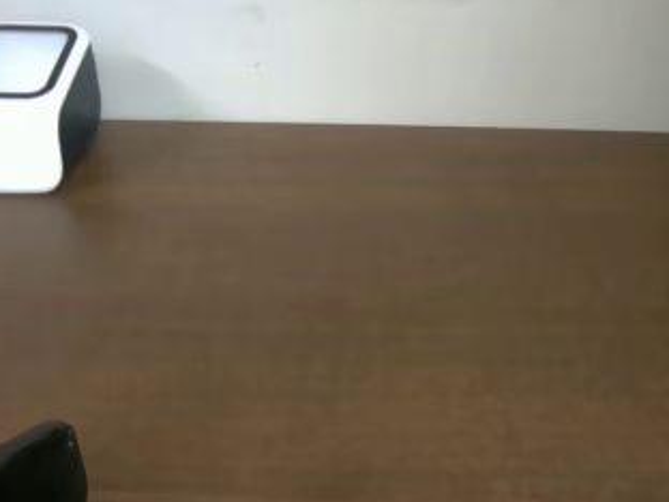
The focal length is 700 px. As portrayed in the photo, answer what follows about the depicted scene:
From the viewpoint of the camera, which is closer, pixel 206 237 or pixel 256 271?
pixel 256 271

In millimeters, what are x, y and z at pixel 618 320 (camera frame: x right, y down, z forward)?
(162, 40, 384)

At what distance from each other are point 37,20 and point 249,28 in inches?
6.85

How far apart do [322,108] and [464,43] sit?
0.449 feet

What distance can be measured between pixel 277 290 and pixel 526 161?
0.836 feet

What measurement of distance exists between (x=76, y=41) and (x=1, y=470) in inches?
20.56

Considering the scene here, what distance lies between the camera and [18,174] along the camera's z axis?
513 millimetres

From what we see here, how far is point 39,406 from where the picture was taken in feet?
1.14

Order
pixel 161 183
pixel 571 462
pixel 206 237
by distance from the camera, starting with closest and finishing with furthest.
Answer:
1. pixel 571 462
2. pixel 206 237
3. pixel 161 183

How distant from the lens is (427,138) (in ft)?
1.95

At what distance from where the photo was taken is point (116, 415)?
340 mm

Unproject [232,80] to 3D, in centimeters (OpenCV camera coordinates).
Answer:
(-8.7, -14.9, 61.2)

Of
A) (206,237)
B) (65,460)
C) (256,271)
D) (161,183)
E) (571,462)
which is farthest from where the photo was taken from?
(161,183)

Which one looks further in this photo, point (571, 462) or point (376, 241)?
point (376, 241)

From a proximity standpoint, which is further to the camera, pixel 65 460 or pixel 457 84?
pixel 457 84

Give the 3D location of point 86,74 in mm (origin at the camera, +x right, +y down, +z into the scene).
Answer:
(-188, -136, 551)

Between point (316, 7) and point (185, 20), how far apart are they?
110mm

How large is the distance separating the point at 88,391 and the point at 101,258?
4.65 inches

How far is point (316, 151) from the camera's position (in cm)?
57.5

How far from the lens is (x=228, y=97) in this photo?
62.1 centimetres

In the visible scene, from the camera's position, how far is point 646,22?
0.55 m

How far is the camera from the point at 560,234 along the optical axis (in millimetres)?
463

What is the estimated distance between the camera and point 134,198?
0.51 meters
